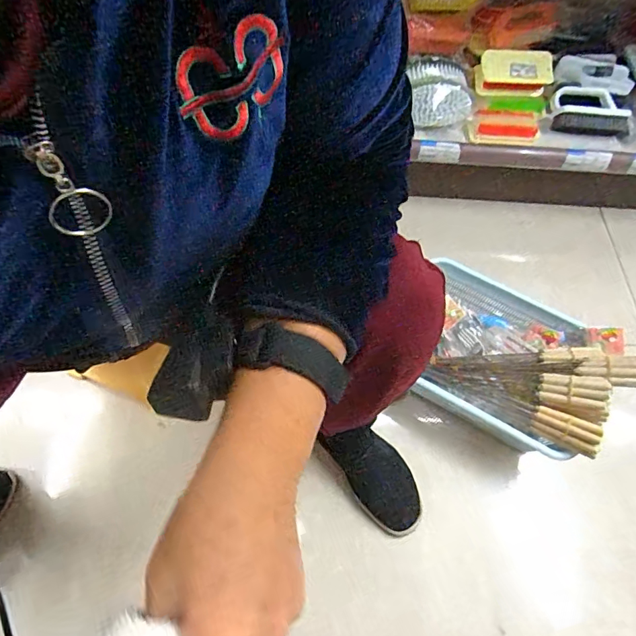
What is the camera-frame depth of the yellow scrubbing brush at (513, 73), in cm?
86.0
